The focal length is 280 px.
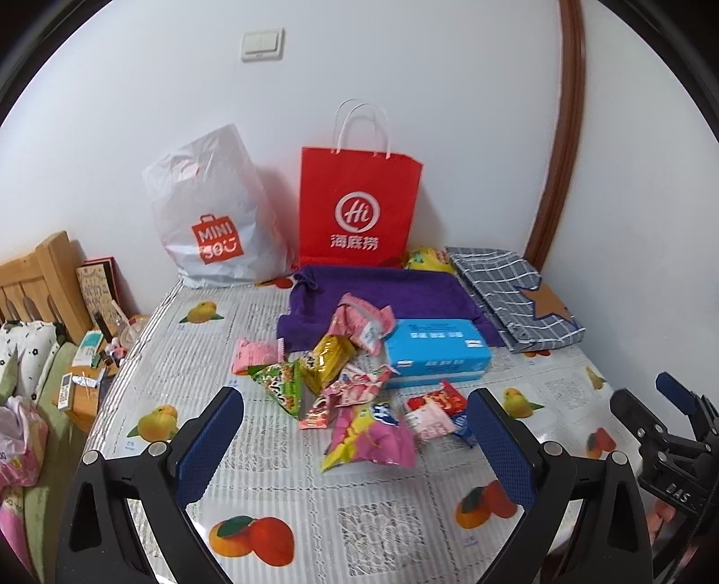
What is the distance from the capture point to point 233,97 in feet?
1.347

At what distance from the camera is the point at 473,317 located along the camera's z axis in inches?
18.83

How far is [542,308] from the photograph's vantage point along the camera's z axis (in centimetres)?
53.7

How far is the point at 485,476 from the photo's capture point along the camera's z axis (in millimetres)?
251

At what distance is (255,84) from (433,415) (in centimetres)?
67.6

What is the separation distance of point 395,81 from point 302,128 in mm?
232

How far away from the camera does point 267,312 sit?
47.6 centimetres

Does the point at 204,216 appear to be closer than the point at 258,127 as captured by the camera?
Yes

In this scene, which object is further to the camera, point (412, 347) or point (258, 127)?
point (258, 127)

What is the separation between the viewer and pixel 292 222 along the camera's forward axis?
61.8 centimetres

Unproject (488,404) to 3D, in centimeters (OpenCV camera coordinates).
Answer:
(5.1, 3.5, 9.2)

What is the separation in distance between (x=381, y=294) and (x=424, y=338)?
0.692 feet

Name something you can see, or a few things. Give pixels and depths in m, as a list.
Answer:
- snack packets (342, 387): 0.342 m

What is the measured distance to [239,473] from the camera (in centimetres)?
23.6

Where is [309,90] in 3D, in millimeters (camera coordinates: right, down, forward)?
(-93, -463, 434)

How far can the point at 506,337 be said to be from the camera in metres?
0.458

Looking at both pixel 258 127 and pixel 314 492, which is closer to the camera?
pixel 314 492

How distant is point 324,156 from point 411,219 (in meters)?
0.214
